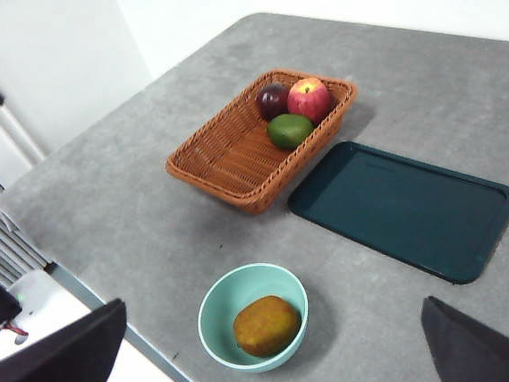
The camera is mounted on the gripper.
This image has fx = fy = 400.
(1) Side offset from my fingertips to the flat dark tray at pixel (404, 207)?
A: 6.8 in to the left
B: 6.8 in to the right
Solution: B
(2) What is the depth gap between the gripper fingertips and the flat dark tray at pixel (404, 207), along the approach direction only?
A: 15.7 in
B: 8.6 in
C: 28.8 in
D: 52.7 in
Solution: A
